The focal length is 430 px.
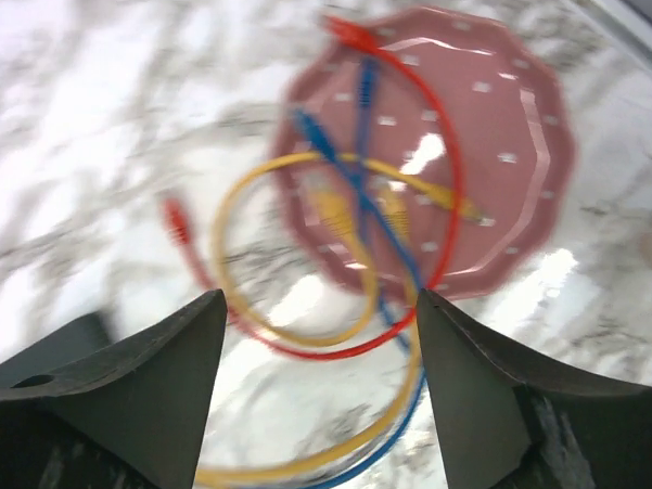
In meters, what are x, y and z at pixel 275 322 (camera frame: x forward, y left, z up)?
(0.327, 0.039, -0.060)

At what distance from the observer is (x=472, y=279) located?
280 millimetres

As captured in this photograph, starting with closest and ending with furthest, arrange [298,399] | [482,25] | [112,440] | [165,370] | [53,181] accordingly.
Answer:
[112,440], [165,370], [482,25], [298,399], [53,181]

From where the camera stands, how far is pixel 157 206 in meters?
0.343

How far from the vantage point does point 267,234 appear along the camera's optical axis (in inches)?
12.83

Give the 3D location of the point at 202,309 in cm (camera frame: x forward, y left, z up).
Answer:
(12.5, 3.6, -1.9)

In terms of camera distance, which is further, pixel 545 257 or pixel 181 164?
pixel 181 164

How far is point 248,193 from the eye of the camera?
0.328 m

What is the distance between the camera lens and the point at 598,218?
279 millimetres

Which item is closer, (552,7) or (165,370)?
(165,370)

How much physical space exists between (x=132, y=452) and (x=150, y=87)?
0.324 m

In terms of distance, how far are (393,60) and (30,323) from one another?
0.368m

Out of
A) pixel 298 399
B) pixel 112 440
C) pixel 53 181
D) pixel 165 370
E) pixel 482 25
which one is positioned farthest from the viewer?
pixel 53 181

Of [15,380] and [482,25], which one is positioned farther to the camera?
[15,380]

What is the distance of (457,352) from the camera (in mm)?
99

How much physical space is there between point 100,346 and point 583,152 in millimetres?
377

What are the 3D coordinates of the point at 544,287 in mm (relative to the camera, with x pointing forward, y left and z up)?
(288, -150, -30)

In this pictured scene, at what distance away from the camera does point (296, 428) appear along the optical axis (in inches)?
12.87

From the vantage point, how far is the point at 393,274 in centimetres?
29.9

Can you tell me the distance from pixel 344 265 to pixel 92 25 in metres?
0.284

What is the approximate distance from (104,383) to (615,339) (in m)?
0.315

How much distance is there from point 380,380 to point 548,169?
7.34 inches

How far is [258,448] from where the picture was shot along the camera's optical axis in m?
0.333
